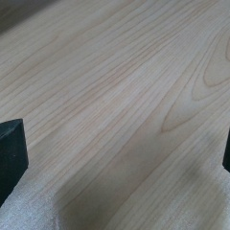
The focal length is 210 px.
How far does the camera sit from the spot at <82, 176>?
Its depth is about 19.0cm.

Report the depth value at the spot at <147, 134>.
Around 21.0cm.

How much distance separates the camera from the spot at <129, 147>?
Roughly 20.3cm.

